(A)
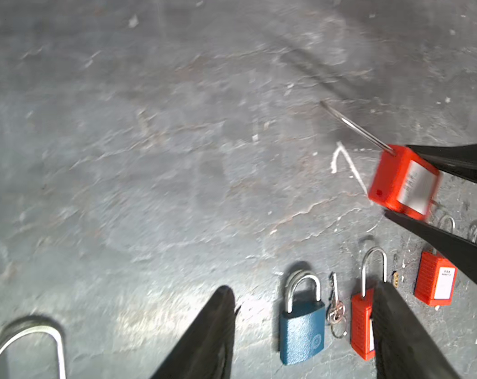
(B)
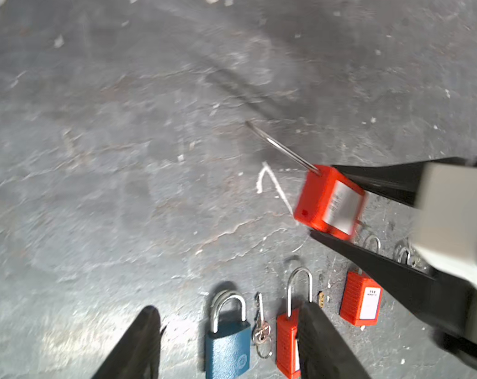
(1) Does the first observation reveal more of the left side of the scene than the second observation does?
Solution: yes
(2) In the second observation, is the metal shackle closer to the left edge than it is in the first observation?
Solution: yes
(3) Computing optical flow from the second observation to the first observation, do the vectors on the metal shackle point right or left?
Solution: right
